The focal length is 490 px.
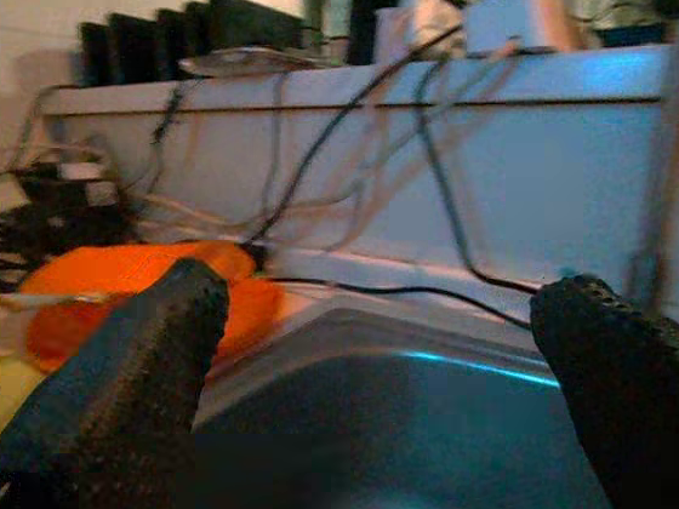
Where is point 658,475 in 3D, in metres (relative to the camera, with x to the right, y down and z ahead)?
(0.045, 0.031, 0.068)

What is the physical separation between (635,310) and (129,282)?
47.0cm

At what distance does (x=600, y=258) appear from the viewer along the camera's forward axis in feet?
1.234

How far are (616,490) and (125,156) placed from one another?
2.527 ft

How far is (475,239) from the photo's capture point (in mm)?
436

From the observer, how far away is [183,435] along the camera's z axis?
0.077 meters

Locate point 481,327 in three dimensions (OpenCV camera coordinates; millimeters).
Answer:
(124, 64, 424)

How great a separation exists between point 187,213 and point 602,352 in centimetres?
63.0

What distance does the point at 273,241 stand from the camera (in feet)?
1.888

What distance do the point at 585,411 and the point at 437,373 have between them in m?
0.312

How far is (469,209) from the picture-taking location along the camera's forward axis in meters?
0.430

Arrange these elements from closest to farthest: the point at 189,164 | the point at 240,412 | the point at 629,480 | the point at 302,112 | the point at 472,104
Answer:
the point at 629,480
the point at 240,412
the point at 472,104
the point at 302,112
the point at 189,164

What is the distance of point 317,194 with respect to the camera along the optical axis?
0.520 meters

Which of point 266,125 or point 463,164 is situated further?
point 266,125

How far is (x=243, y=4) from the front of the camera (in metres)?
0.634

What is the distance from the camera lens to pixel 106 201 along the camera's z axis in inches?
27.26

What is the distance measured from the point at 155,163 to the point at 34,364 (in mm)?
392

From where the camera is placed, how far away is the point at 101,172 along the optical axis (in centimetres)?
69.2

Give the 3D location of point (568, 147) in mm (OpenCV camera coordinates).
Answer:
(176, -83, 373)

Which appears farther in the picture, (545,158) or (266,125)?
(266,125)

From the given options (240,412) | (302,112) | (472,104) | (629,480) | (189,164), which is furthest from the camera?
(189,164)

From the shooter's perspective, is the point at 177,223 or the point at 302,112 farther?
the point at 177,223

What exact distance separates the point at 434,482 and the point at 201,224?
0.420 meters
